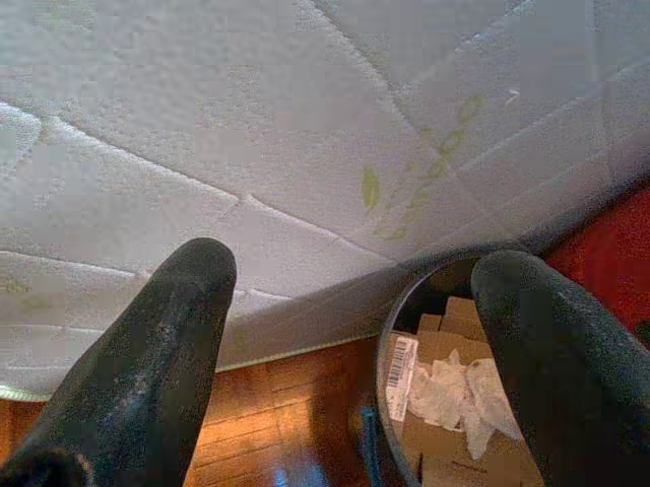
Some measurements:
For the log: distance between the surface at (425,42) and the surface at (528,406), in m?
That's roughly 0.163 meters.
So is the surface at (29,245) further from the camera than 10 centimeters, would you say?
yes
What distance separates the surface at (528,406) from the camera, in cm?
That's 7.7 centimeters.
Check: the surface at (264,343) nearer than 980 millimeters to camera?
yes
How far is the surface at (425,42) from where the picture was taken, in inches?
Looks like 7.2 inches.
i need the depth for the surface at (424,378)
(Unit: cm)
48.3 centimeters.
